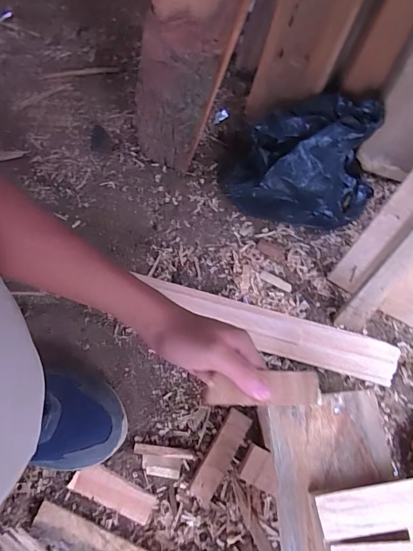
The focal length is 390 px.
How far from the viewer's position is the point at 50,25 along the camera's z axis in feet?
2.64

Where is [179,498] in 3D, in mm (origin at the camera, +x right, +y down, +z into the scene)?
(-32, 267, 463)

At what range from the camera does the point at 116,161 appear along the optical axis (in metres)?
0.65

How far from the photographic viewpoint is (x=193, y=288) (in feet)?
1.81

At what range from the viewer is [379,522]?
324 mm

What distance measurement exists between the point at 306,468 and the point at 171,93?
1.627 feet

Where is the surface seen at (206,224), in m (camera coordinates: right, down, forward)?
(0.000, -0.080, 0.599)

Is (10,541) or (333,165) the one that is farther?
(333,165)

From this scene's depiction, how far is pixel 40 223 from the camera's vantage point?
1.048ft

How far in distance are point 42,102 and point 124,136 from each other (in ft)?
0.56

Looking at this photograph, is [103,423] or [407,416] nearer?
[103,423]

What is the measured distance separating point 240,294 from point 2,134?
1.645 feet

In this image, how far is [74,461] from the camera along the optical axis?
455mm

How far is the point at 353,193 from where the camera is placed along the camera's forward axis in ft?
1.78

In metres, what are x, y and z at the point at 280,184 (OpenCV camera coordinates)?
(0.108, -0.133, 0.566)

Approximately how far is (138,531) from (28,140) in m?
0.61

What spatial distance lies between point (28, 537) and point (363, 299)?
0.49m

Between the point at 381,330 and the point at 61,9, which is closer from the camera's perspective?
the point at 381,330

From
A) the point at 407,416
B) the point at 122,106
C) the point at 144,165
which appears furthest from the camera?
the point at 122,106

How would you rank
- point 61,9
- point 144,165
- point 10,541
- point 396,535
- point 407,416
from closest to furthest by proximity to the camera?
1. point 396,535
2. point 10,541
3. point 407,416
4. point 144,165
5. point 61,9

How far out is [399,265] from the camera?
0.46m

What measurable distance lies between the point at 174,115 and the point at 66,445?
457 millimetres

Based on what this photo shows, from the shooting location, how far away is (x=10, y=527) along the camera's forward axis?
1.464 feet
